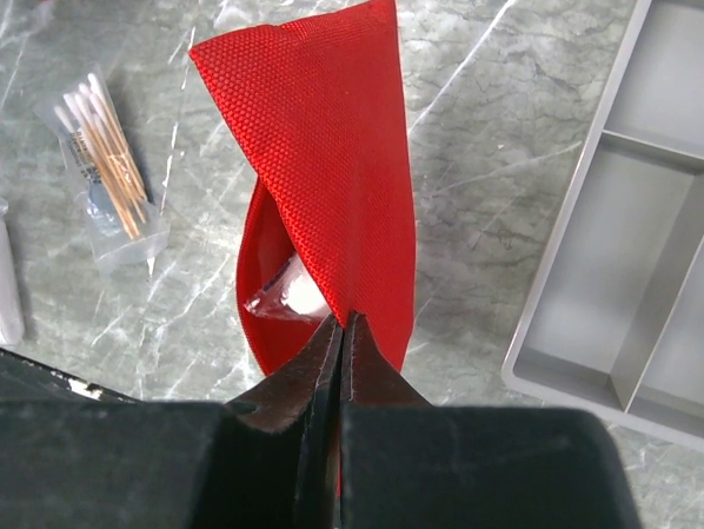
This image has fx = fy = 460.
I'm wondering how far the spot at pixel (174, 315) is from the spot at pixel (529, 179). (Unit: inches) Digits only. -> 10.3
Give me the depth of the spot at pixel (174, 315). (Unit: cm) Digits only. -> 34.2
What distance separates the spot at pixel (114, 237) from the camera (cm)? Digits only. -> 33.8
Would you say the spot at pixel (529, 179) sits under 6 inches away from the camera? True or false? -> false
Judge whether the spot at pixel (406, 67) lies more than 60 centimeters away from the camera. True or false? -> false
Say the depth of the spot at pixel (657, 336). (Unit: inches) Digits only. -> 9.6
